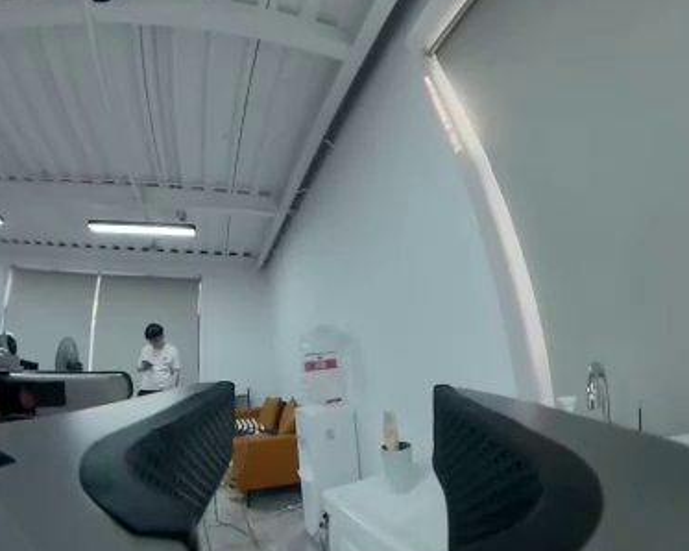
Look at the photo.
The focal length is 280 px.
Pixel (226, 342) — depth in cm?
469

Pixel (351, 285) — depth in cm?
188

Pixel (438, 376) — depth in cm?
112

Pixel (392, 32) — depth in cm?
139

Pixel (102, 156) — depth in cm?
211

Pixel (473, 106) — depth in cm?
116

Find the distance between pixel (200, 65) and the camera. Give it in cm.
152

